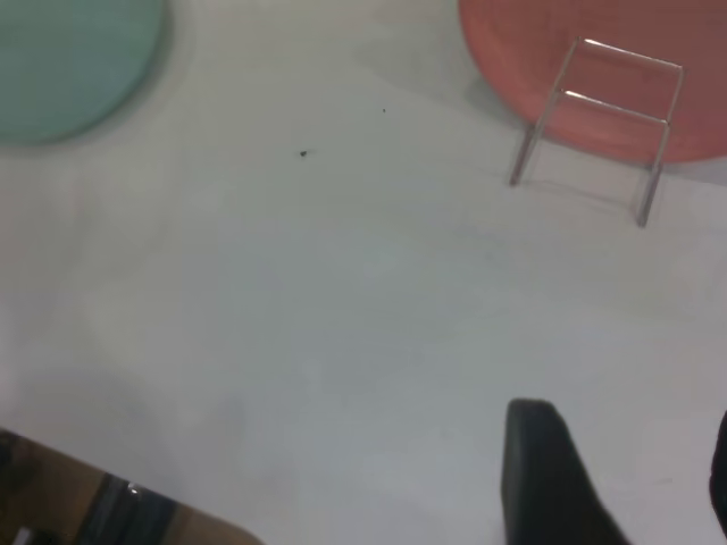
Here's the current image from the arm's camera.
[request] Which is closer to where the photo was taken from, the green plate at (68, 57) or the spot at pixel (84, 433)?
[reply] spot at pixel (84, 433)
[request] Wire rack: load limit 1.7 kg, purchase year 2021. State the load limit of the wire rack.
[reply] 1.7 kg
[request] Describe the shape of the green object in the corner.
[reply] It has a rounded, circular edge.
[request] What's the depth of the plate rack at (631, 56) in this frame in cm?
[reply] 43
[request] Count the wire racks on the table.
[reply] One
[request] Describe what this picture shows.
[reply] A pale tabletop is seen from above with a reddish round plate, a small metal wire rack, part of a green round object, and dark gripper fingers at the edge.
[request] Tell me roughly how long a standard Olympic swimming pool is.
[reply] A standard Olympic swimming pool is 50 metres long.
